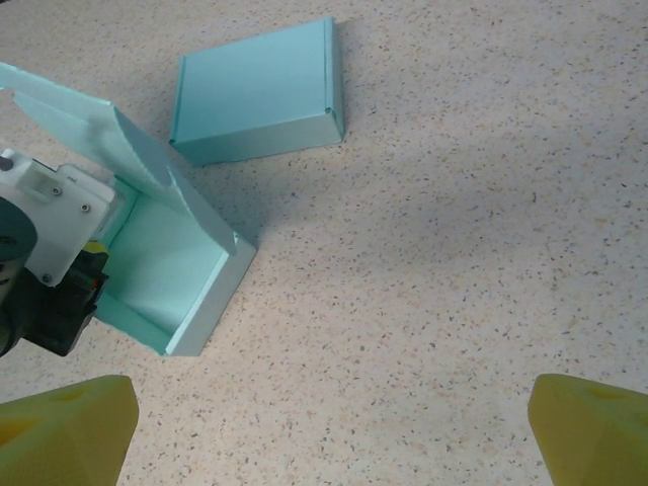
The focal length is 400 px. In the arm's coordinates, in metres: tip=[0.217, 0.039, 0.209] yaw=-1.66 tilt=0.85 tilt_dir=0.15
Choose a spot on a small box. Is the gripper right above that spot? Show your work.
Small box: at (261, 95)
Where the gripper would land: (407, 393)
Offset right in the picture ≈ -0.101 m
Offset up in the picture ≈ 0.240 m
Picture right, in the arm's axes = (cos(yaw), sin(yaw)) = (cos(-1.66), sin(-1.66)) = (-0.089, -0.996)
Picture up, in the arm's axes = (-sin(yaw), cos(yaw)) = (0.996, -0.089)
Move = offset right * picture right + offset up * picture up = -0.101 * (-0.089, -0.996) + 0.240 * (0.996, -0.089) = (0.248, 0.079) m
Target = tip + move = (0.217, 0.039) + (0.248, 0.079) = (0.465, 0.118) m
Length of the move = sqrt(0.248^2 + 0.079^2) = 0.260 m
Lined up (within 0.02 m)? 0.260 >= 0.02, so no
